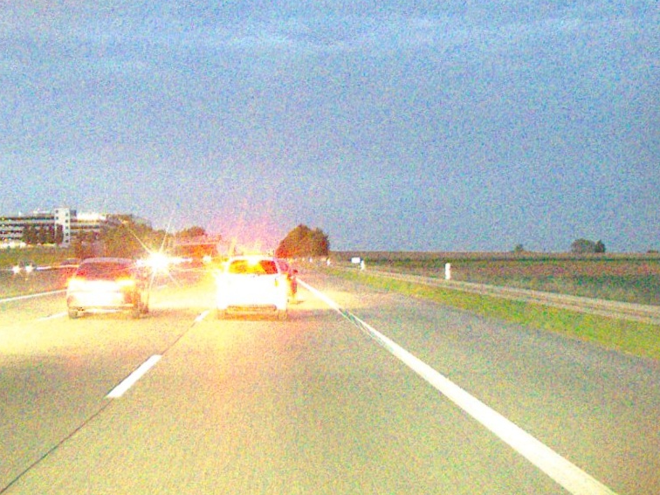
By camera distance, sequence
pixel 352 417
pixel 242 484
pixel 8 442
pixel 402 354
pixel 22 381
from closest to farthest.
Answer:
1. pixel 242 484
2. pixel 8 442
3. pixel 352 417
4. pixel 22 381
5. pixel 402 354

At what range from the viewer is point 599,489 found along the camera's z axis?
30.8 feet

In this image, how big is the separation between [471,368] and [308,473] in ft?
32.4

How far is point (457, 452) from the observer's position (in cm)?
1100

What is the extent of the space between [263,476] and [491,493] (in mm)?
1619

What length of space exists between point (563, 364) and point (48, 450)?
427 inches

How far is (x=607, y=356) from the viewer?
2233 cm

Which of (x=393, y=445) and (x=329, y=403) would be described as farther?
(x=329, y=403)

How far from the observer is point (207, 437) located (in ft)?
39.0

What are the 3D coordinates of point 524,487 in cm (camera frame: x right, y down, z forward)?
(129, 152, 937)

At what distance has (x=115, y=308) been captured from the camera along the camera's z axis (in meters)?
31.8

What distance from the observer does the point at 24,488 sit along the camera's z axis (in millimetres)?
9151

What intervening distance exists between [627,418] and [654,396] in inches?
90.5

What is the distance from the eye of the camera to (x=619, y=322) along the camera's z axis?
83.0 ft

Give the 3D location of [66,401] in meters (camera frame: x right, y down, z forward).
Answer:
(-2.76, 1.54, 14.72)

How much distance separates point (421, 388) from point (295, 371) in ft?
9.70

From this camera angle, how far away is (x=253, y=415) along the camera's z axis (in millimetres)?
13697

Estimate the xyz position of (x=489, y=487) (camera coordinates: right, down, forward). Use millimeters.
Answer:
(1067, 1537, 9485)

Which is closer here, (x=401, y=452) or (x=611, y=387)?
(x=401, y=452)

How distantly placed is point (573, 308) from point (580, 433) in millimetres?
17577

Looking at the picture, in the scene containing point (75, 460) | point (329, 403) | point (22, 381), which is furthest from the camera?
point (22, 381)

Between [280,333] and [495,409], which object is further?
[280,333]

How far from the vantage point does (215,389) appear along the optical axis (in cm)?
1632
